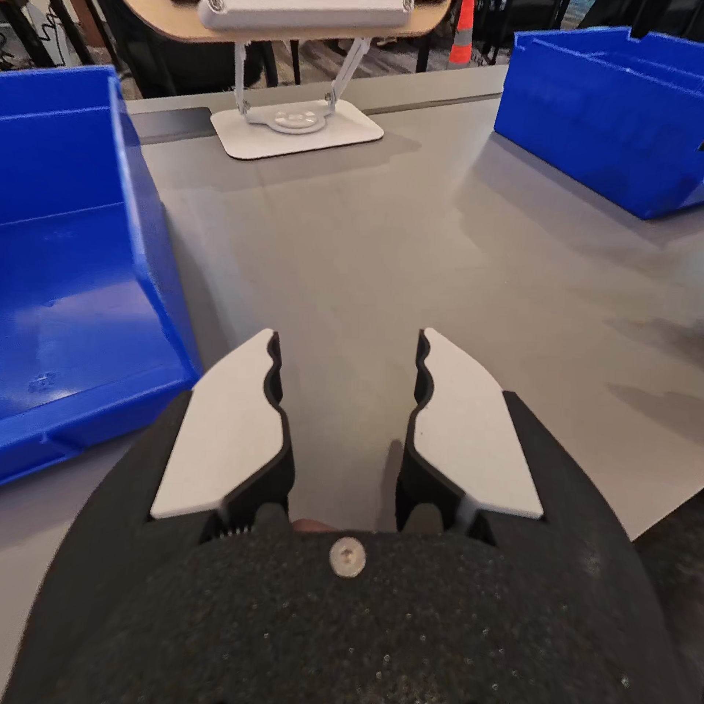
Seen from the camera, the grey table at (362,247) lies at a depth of 28.3 cm.
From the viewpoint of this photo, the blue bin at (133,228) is 12.0 cm away.
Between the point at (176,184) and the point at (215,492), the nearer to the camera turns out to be the point at (215,492).
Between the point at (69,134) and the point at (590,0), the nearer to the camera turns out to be the point at (69,134).
